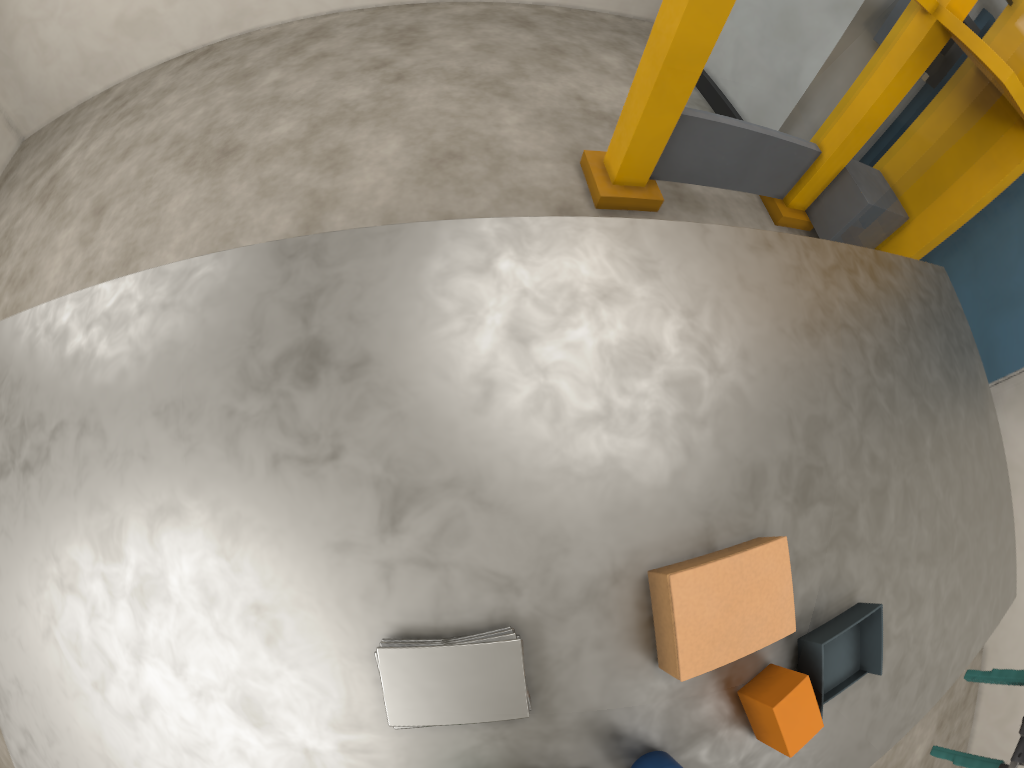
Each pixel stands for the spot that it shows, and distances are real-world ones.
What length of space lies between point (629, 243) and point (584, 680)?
0.554 metres

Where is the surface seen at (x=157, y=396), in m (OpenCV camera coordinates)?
(-0.458, 0.016, 0.408)

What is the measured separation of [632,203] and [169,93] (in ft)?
10.396

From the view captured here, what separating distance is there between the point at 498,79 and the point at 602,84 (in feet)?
1.992

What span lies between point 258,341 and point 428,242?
0.251 meters

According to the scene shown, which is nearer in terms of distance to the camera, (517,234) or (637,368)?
(637,368)

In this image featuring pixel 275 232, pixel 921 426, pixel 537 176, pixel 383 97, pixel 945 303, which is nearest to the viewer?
pixel 921 426

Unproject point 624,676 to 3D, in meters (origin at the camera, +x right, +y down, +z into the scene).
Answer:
(0.122, 0.318, 0.370)

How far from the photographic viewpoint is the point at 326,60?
185.5 cm

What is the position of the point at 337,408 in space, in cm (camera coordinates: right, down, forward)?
(-19.2, 2.7, 43.5)

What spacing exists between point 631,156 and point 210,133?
215.9 cm

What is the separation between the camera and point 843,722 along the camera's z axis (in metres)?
0.345

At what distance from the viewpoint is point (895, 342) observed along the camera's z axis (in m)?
0.582

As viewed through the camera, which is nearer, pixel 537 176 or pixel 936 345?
pixel 936 345

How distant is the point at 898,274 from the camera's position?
0.658 m

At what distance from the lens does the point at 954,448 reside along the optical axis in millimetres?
527

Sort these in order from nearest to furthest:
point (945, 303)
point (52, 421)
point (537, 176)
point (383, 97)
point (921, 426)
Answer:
point (52, 421)
point (921, 426)
point (945, 303)
point (537, 176)
point (383, 97)

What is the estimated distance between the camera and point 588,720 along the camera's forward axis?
1.144 ft

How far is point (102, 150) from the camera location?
5.008 ft

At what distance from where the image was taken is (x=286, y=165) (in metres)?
1.523

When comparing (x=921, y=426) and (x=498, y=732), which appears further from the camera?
(x=921, y=426)

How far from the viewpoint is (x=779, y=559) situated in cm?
37.3

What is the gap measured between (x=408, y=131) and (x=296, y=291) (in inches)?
62.07
